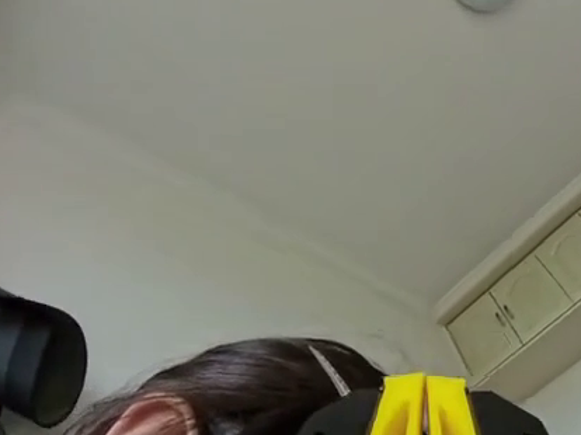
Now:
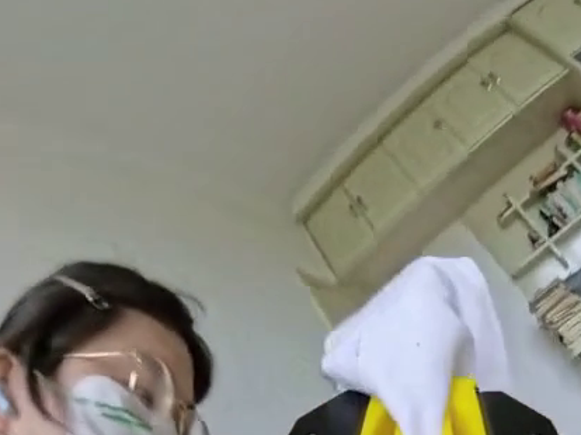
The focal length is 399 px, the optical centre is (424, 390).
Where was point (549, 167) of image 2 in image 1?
out of view
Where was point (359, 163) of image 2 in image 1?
[512, 271]
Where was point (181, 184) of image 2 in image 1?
[332, 268]
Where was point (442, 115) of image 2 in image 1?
out of view
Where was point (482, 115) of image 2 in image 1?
out of view
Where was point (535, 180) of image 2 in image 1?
out of view
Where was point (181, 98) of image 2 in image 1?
[341, 182]
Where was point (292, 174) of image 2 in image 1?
[443, 276]
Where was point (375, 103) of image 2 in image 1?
[531, 210]
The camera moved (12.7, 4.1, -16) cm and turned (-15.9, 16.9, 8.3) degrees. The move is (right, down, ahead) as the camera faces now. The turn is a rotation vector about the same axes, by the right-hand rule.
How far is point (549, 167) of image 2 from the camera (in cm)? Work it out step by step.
Same point in image 1: out of view, so can't triangulate
Depth ~ 217.0 cm
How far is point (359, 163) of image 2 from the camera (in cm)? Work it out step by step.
Same point in image 1: (512, 271)
Lens distortion: too large to triangulate
Depth ~ 237.2 cm
